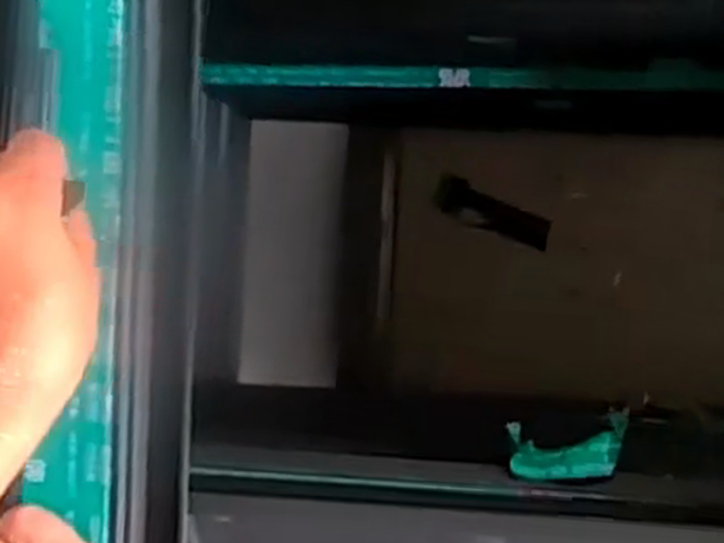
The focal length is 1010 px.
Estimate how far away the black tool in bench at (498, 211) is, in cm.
133.3
